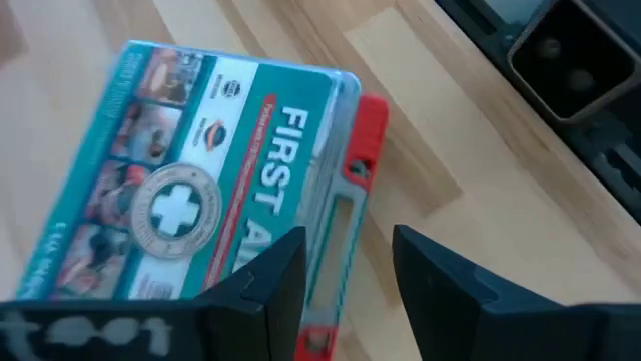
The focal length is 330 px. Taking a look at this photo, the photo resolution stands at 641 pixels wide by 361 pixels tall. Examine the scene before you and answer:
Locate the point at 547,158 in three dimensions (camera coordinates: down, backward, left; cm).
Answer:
(-1.2, -15.8, -11.0)

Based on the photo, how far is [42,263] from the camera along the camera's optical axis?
12.2cm

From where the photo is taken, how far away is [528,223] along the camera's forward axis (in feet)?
0.496

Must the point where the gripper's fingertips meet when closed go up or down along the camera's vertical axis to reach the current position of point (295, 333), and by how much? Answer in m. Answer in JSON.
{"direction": "down", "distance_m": 0.020}

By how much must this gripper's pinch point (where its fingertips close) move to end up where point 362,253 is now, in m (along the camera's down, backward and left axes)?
(0.015, -0.049, -0.009)

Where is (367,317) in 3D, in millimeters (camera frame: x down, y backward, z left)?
(62, -150, -20)

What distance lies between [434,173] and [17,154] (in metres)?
0.253

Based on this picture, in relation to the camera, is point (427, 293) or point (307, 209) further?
point (307, 209)

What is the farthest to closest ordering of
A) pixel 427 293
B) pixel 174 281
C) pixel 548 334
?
1. pixel 174 281
2. pixel 427 293
3. pixel 548 334

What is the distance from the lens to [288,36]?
0.199 meters

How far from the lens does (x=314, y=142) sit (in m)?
0.122

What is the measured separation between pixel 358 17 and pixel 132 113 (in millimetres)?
138

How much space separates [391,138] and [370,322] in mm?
92

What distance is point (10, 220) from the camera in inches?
7.53

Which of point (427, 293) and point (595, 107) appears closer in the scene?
point (427, 293)

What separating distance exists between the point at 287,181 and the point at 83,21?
22.0 centimetres

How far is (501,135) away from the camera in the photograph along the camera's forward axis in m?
0.164

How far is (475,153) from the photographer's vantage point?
0.163 m

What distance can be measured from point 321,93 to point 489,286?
0.298 feet

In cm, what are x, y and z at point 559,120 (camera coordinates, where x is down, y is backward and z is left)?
(-3.0, -15.2, -11.2)

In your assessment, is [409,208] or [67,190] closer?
[67,190]

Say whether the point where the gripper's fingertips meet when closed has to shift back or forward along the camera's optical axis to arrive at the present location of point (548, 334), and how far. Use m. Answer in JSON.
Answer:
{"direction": "back", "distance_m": 0.067}

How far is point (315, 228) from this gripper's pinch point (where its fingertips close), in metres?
0.017

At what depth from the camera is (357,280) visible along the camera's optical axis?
0.155 m

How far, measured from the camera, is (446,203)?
0.159 metres

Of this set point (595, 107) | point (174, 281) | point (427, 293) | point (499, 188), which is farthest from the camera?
point (499, 188)

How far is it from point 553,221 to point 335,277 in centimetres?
10.9
